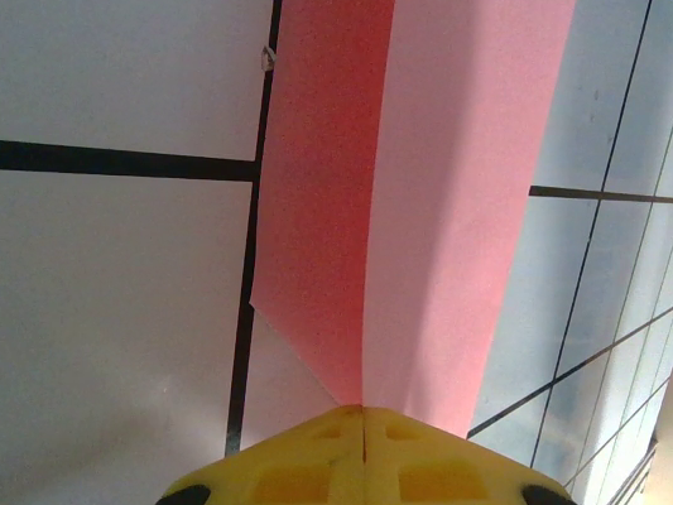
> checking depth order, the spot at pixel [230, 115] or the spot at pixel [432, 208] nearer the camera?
The spot at pixel [230, 115].
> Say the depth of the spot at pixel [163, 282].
9.0 centimeters.
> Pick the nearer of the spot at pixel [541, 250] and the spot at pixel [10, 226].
The spot at pixel [10, 226].
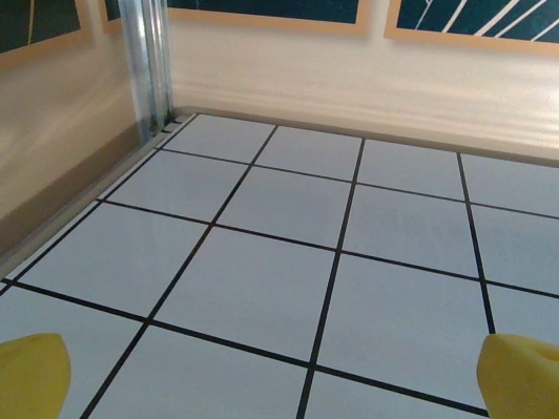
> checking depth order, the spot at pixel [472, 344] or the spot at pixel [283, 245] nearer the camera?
The spot at pixel [472, 344].
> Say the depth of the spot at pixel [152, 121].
51.3 centimeters.
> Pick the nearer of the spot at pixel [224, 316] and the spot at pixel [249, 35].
The spot at pixel [224, 316].
